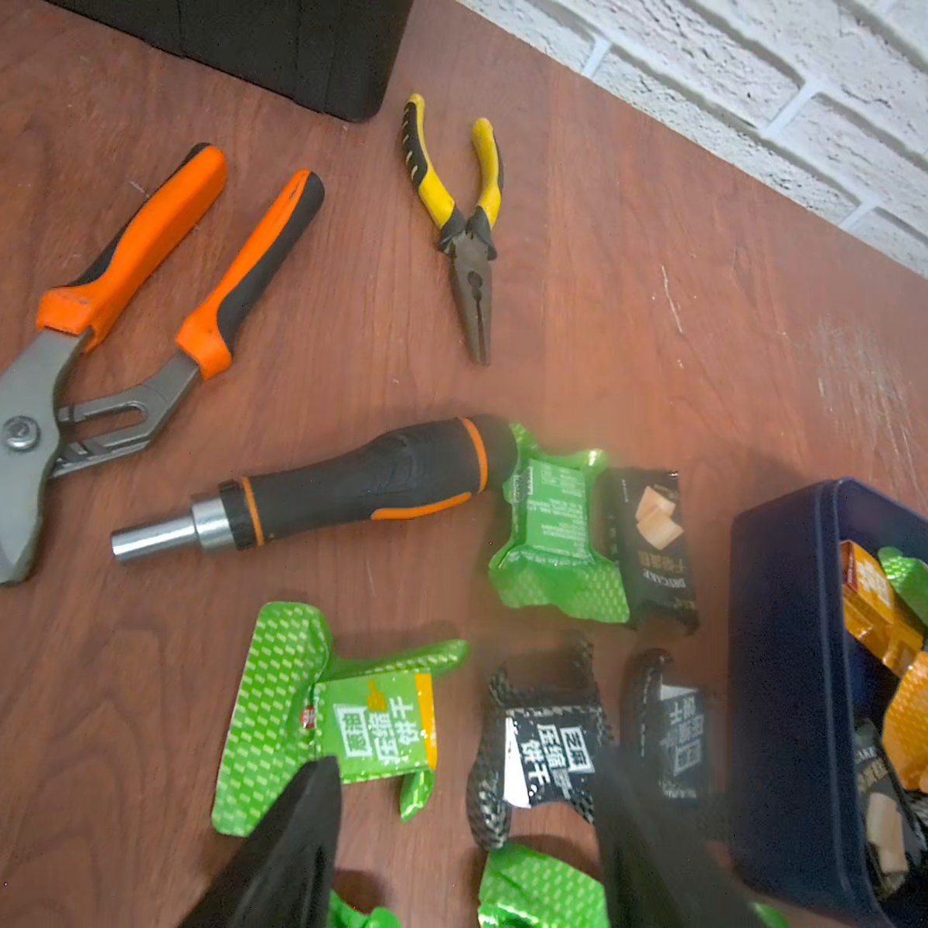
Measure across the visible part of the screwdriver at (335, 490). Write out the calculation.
Actual size: about 15.1 cm
Edge pixels: (112, 546), (515, 446)
Size in pixels = sqrt((515 - 112)^2 + (546 - 446)^2) = 415 px
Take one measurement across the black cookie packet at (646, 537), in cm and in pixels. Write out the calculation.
Actual size: about 7.2 cm
Edge pixels: (636, 468), (658, 614)
Size in pixels = sqrt((658 - 636)^2 + (614 - 468)^2) = 148 px
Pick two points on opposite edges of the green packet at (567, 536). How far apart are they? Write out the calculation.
Actual size: about 7.4 cm
Edge pixels: (556, 606), (581, 451)
Size in pixels = sqrt((581 - 556)^2 + (606 - 451)^2) = 157 px
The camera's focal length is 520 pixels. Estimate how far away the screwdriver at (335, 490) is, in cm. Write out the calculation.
Depth = focal length * actual size / size in pixels = 520 * 15.1 / 415 = 18.9 cm
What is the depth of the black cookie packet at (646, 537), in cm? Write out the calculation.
Depth = focal length * actual size / size in pixels = 520 * 7.2 / 148 = 25.3 cm
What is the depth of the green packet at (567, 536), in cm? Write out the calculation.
Depth = focal length * actual size / size in pixels = 520 * 7.4 / 157 = 24.5 cm
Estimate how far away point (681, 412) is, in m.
0.324
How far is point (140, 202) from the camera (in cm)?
23.1
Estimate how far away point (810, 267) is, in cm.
46.2
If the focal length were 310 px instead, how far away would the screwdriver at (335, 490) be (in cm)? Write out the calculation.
Depth = focal length * actual size / size in pixels = 310 * 15.1 / 415 = 11.3 cm
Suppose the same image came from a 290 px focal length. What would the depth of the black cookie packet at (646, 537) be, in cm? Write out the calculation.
Depth = focal length * actual size / size in pixels = 290 * 7.2 / 148 = 14.1 cm
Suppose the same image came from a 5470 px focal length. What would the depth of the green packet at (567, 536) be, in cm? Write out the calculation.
Depth = focal length * actual size / size in pixels = 5470 * 7.4 / 157 = 257.8 cm
